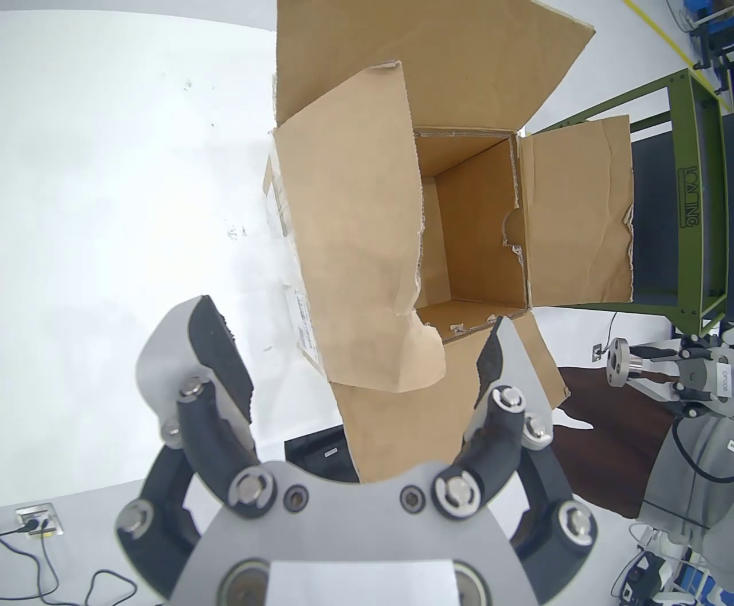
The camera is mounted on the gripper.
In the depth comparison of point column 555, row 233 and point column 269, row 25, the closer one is point column 555, row 233.
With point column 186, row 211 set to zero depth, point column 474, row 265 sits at 100 mm.
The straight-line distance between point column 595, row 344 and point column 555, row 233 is 2108 mm.
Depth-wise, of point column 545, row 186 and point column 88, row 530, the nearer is point column 545, row 186.
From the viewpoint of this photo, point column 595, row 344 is 1858 mm away.
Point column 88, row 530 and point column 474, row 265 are 1378 mm apart.
